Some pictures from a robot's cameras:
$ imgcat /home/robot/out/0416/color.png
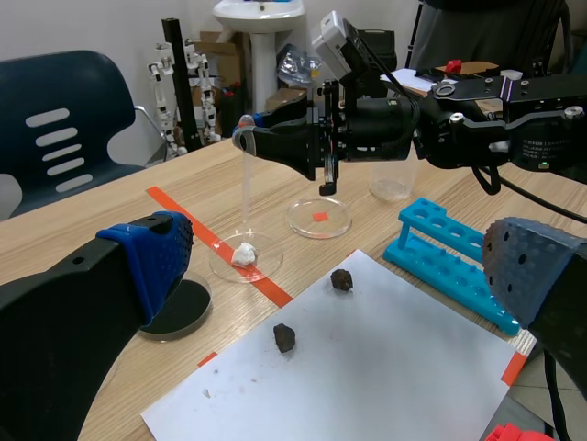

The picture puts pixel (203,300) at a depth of sixteen inches.
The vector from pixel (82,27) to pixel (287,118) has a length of fifty-five inches.
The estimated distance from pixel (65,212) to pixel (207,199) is eight inches.
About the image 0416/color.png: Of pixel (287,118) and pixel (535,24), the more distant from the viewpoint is pixel (535,24).
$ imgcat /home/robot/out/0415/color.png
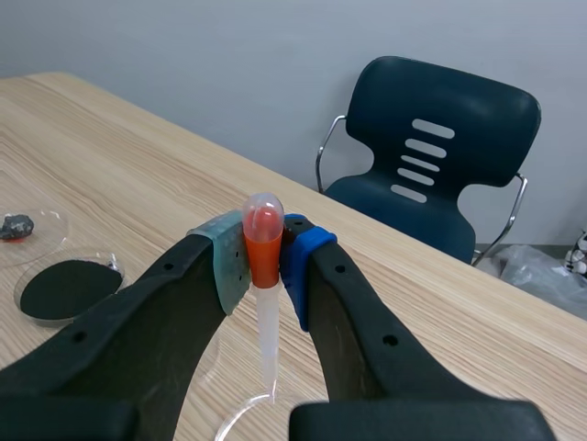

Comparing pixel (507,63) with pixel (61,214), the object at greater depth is pixel (507,63).
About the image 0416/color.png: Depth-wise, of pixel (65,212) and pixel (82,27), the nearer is pixel (65,212).
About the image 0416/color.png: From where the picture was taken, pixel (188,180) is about twenty-four inches away.
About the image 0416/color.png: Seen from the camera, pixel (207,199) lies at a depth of twenty-two inches.
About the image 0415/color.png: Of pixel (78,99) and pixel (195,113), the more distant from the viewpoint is pixel (195,113).
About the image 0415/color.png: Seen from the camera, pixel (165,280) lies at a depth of three inches.
